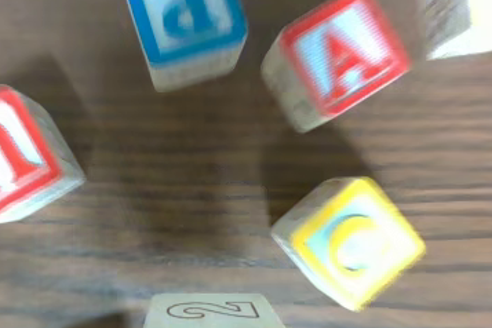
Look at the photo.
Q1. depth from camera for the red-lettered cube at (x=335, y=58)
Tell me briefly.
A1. Around 5.2 inches.

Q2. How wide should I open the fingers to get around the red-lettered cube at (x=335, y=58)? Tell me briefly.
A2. Around 1.6 inches, I'd say.

